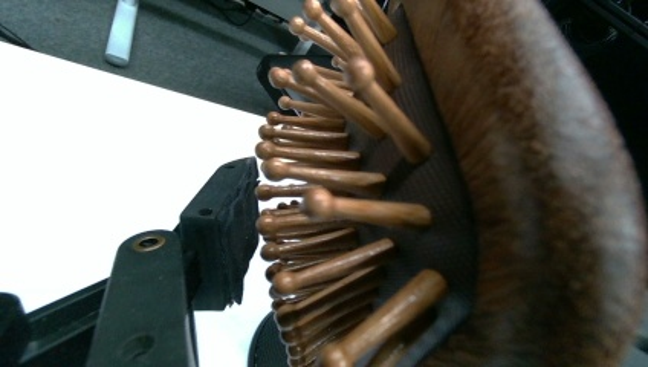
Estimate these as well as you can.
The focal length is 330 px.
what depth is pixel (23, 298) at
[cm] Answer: Pixel (23, 298) sits about 15.7 cm away.
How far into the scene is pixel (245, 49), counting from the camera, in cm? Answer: Depth: 165.1 cm.
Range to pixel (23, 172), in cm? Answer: Close to 18.8 cm.
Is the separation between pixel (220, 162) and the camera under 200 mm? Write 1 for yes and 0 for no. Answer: 0
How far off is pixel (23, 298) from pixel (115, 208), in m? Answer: 0.064 m or so.
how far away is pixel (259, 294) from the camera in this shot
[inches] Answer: I'd say 9.0 in.
